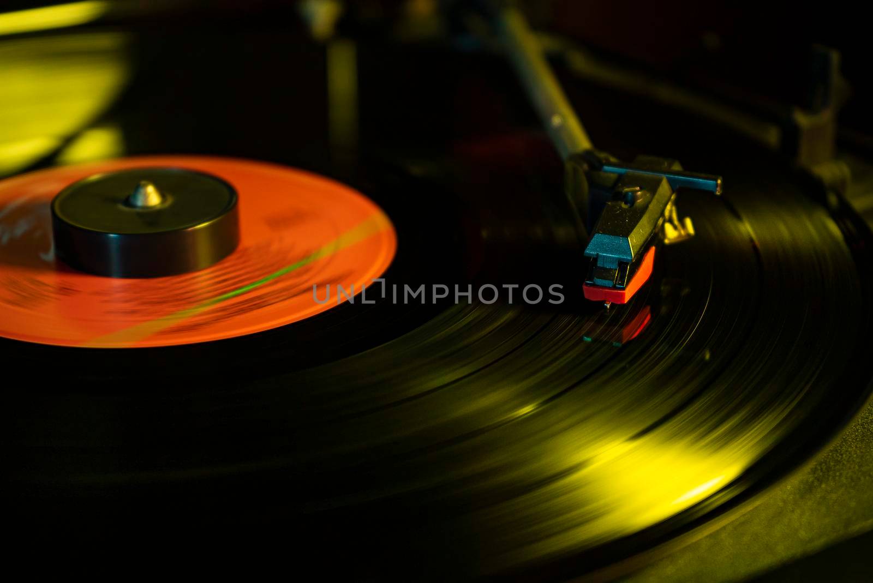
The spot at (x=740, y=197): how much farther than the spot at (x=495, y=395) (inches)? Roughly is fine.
3 inches

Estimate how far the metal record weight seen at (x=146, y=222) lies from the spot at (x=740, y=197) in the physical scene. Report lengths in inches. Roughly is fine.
5 inches

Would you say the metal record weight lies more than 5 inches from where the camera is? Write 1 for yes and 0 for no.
1

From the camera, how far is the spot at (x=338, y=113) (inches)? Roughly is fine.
15 inches

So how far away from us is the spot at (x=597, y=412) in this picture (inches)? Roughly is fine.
10 inches

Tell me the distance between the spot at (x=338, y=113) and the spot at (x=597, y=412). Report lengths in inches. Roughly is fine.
6 inches

